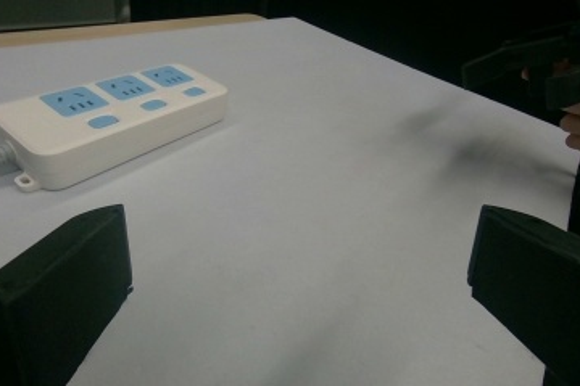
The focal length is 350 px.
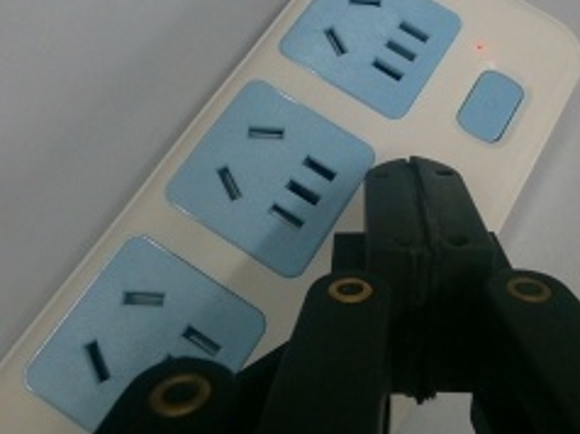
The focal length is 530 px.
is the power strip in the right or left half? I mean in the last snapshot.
right
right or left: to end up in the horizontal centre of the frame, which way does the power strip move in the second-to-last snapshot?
right
